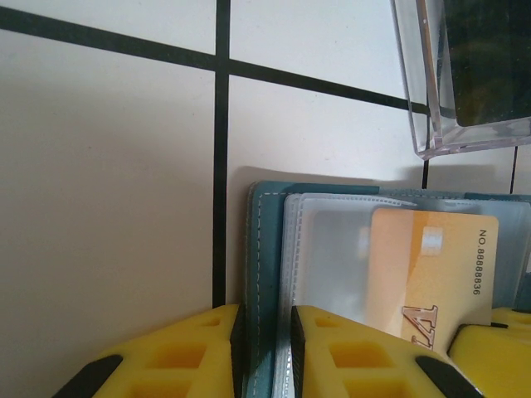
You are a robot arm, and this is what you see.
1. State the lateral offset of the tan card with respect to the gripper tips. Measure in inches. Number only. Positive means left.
-2.4
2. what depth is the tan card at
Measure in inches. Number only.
4.7
